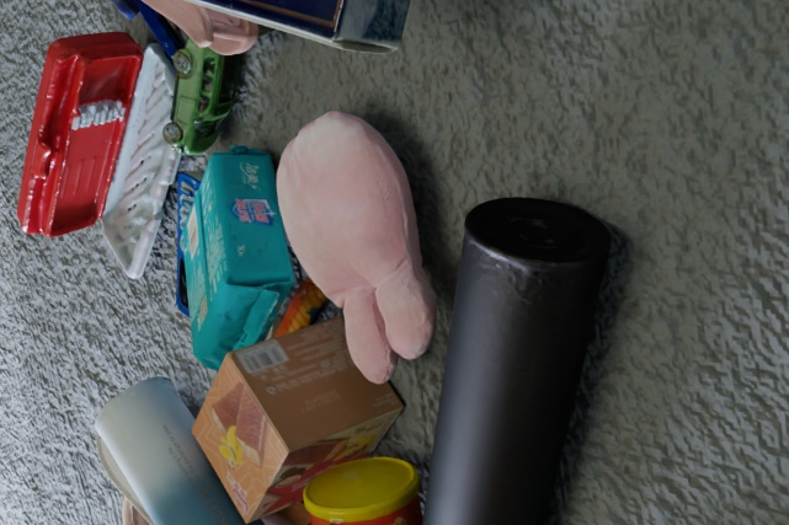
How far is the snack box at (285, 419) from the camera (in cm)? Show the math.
Edge pixels: (229, 495), (392, 386)
Physical size ≈ 12.7 cm
Apparent size = √((392 - 229)² + (495 - 386)²) = 196 px
Focal length ≈ 1130 px
Distance = focal length × physical size / apparent size = 1130 × 12.7 / 196 = 73.2 cm
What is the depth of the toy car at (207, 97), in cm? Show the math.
Edge pixels: (209, 48), (187, 154)
Physical size ≈ 7.5 cm
Apparent size = √((209 - 187)² + (154 - 48)²) = 108 px
Distance = focal length × physical size / apparent size = 1130 × 7.5 / 108 = 78.5 cm
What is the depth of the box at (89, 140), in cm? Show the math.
Edge pixels: (160, 47), (118, 262)
Physical size ≈ 17.2 cm
Apparent size = √((160 - 118)² + (262 - 47)²) = 219 px
Distance = focal length × physical size / apparent size = 1130 × 17.2 / 219 = 88.7 cm
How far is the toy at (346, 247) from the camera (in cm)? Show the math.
Edge pixels: (303, 127), (425, 352)
Physical size ≈ 15.0 cm
Apparent size = √((425 - 303)² + (352 - 127)²) = 256 px
Distance = focal length × physical size / apparent size = 1130 × 15.0 / 256 = 66.2 cm
